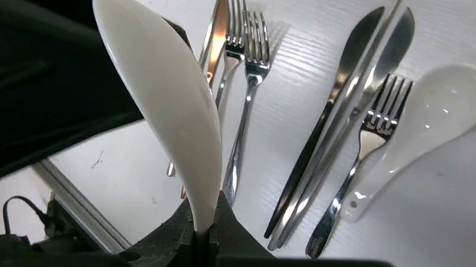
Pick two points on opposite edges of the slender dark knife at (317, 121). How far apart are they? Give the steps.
Real size ≈ 18.7 cm
Edges: (271, 215), (373, 10)
Apparent size = √((373 - 271)² + (215 - 10)²) = 229 px
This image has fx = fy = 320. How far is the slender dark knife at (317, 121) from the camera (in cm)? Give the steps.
Depth = focal length × real size / apparent size = 320 × 18.7 / 229 = 26.1 cm
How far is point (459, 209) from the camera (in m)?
0.22
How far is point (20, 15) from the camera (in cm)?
8.0
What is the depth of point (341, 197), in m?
0.26
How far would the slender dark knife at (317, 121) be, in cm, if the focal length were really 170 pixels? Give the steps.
Depth = focal length × real size / apparent size = 170 × 18.7 / 229 = 13.9 cm
